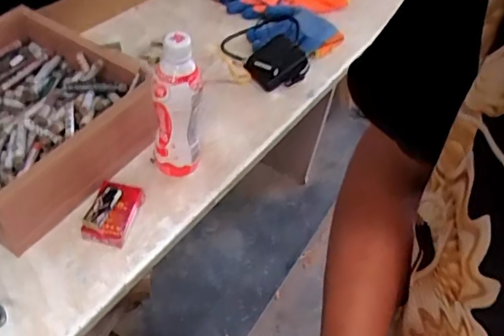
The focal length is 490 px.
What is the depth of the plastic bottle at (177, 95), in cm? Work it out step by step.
Edges: (177, 30), (177, 177)
Physical span ≈ 19.2 cm
Span in pixels = 177 - 30 = 147 px
Depth = focal length * physical span / span in pixels = 490 * 19.2 / 147 = 64.0 cm
